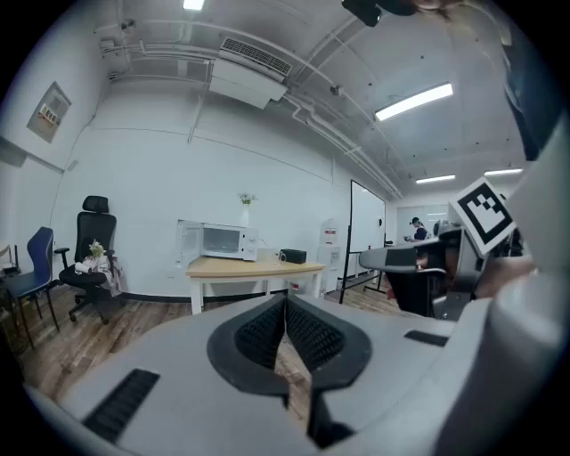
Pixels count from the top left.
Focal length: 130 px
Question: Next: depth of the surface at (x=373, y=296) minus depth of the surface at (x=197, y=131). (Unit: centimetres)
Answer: 69 cm

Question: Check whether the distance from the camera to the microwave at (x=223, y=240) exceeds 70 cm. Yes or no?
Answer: Yes

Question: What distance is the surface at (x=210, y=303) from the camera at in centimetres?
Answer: 150 cm

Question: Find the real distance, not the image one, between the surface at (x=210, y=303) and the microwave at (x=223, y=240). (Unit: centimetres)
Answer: 98 cm

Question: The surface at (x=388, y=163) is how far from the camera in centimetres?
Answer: 337 cm

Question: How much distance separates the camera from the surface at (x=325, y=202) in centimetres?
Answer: 264 cm

